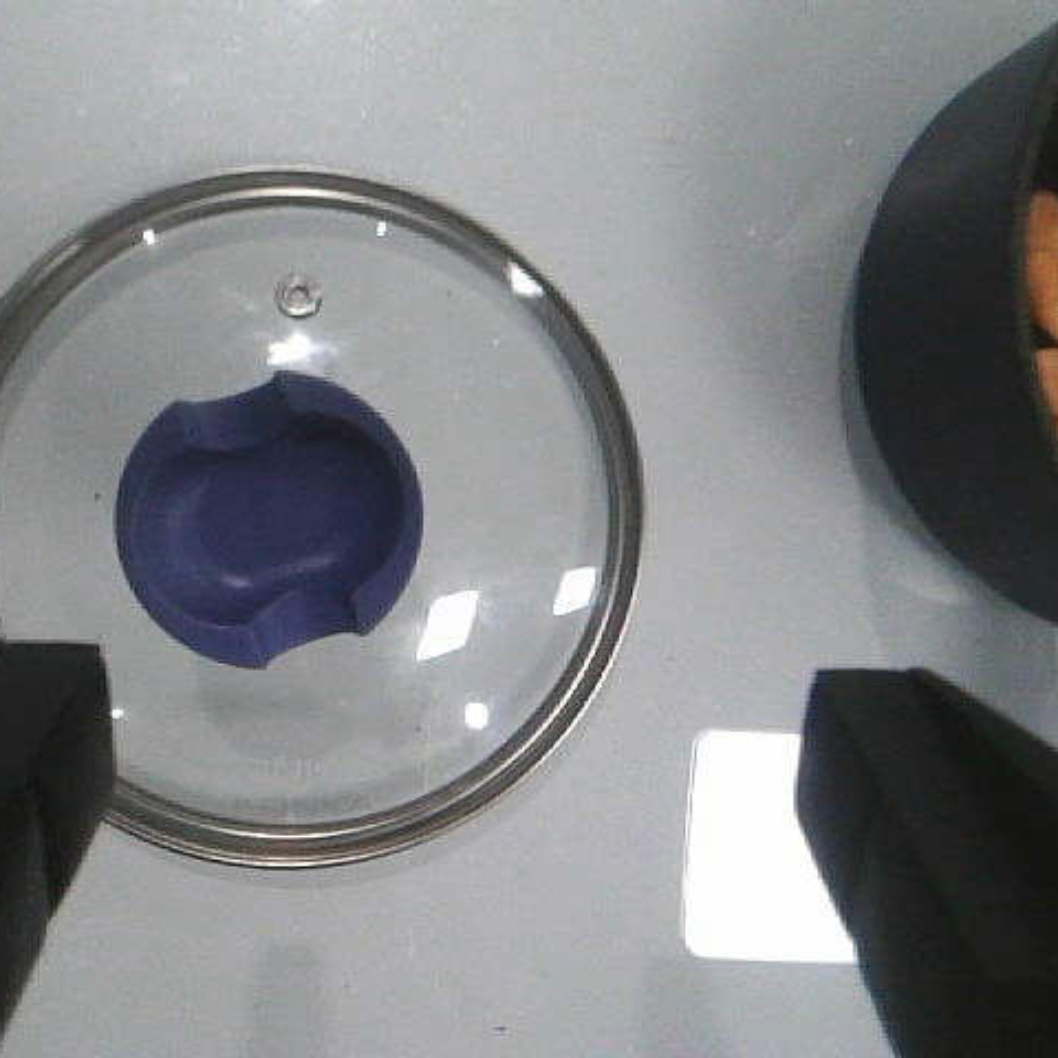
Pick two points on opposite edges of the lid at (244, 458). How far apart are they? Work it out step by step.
Physical size ≈ 17.4 cm
Edge pixels: (55, 250), (527, 768)
Size in the image = √((527 - 55)² + (768 - 250)²) = 701 px
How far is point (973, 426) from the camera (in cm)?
22.0
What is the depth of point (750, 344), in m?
0.281
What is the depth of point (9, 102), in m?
0.271
